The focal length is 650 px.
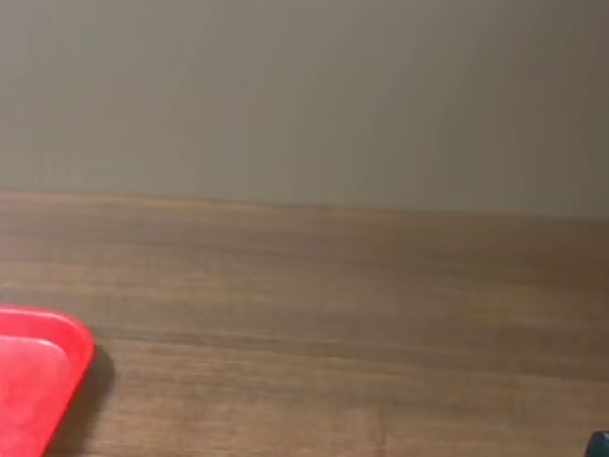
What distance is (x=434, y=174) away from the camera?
631 millimetres

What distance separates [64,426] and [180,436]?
0.210 feet

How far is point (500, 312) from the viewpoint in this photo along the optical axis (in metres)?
0.49

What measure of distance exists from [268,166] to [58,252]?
0.21m

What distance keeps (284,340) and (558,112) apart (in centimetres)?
34.9

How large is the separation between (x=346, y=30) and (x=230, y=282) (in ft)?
0.80

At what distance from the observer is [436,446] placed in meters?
0.36

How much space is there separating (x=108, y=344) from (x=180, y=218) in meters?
0.20

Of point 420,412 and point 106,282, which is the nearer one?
point 420,412

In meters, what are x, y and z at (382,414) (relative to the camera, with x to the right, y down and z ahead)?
(0.045, 0.108, 0.381)

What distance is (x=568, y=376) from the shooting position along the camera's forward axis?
0.43m

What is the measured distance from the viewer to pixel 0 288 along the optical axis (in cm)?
46.3

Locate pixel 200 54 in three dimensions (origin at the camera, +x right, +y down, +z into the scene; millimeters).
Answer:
(-93, -155, 572)

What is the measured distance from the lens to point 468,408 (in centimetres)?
39.2

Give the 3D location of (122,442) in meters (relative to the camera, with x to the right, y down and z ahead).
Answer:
(-0.097, 0.114, 0.342)

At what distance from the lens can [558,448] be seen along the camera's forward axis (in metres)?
0.37

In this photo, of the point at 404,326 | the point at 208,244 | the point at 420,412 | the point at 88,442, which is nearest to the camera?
the point at 88,442

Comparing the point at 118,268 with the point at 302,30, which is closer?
the point at 118,268

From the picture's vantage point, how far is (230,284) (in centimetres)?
49.6

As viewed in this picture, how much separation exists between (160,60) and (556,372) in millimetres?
407

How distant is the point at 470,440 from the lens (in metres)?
0.37

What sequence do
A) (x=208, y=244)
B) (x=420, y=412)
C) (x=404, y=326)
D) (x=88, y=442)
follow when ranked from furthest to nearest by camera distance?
(x=208, y=244) > (x=404, y=326) > (x=420, y=412) > (x=88, y=442)

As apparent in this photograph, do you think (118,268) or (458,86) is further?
(458,86)
